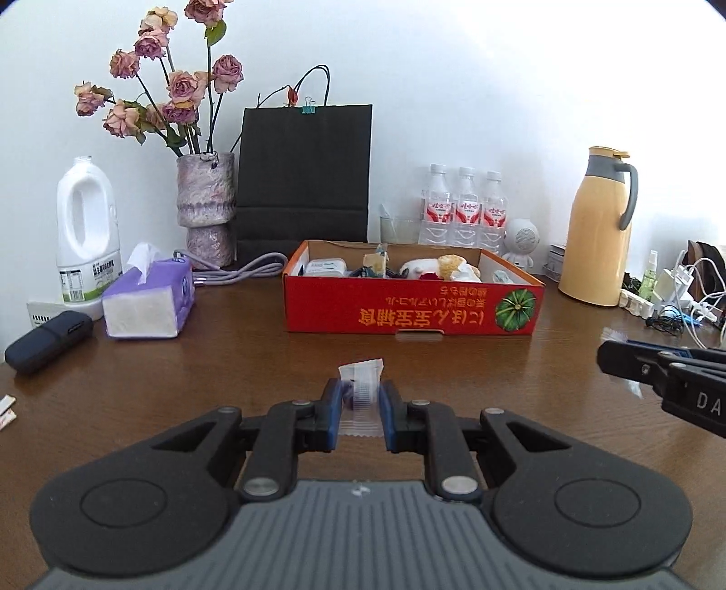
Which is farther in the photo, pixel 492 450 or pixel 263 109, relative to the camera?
pixel 263 109

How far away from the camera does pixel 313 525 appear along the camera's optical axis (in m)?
0.048

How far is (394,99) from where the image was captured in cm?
63.5

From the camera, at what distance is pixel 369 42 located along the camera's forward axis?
0.586 metres

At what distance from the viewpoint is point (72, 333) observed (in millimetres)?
305

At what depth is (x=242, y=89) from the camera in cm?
61.6

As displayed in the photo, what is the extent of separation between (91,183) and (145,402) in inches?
13.77

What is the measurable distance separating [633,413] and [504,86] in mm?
715

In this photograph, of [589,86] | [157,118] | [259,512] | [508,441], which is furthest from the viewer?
[589,86]

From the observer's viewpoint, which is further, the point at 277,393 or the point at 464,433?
the point at 277,393

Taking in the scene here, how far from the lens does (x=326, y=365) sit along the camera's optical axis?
33.9cm

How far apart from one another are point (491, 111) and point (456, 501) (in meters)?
0.798

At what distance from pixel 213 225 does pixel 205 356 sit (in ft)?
1.265

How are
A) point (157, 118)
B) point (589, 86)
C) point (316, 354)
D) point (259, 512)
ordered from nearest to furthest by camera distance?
1. point (259, 512)
2. point (316, 354)
3. point (157, 118)
4. point (589, 86)

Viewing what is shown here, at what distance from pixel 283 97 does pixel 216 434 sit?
694 millimetres

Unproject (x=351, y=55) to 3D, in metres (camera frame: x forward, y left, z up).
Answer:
(0.597, 0.024, 0.543)

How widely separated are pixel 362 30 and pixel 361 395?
779 mm

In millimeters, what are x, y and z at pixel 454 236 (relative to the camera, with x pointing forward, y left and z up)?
(687, -195, 142)

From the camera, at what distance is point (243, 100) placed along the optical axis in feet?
2.055

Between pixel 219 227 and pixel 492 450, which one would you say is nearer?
pixel 492 450

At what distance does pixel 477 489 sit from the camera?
57 millimetres

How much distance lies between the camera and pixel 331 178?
59.0cm

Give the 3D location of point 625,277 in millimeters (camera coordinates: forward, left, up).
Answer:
(659, -660, 66)
